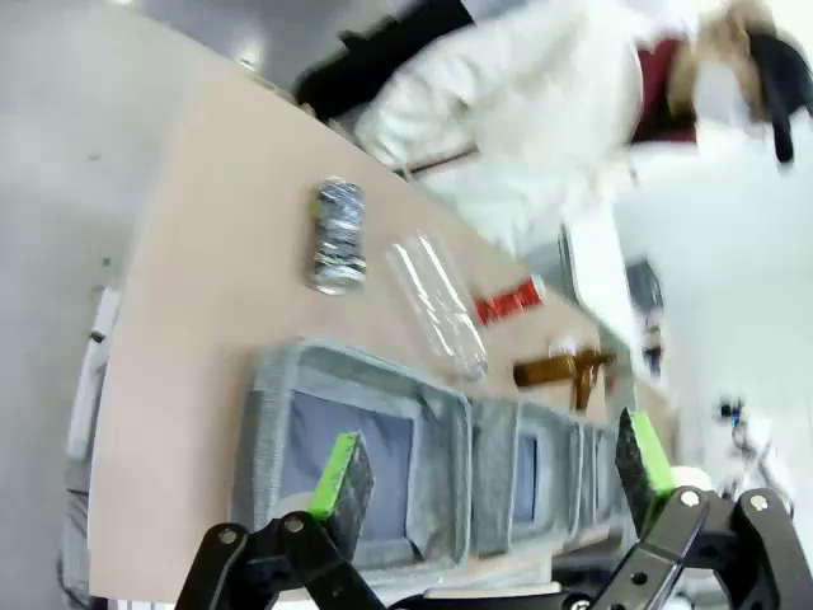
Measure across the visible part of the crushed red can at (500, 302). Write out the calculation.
True span ≈ 12.1 cm
Endpoints: (476, 312), (544, 287)
Apparent span = sqrt((544 - 476)^2 + (312 - 287)^2) = 72 px
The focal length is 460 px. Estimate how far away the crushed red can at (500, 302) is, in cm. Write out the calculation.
Distance from the camera = focal length * true span / apparent span = 460 * 12.1 / 72 = 77.3 cm
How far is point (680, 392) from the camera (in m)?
3.017
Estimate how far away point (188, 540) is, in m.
0.343
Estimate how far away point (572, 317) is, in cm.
115.3
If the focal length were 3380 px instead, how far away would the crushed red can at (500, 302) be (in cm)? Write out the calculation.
Distance from the camera = focal length * true span / apparent span = 3380 * 12.1 / 72 = 568.0 cm
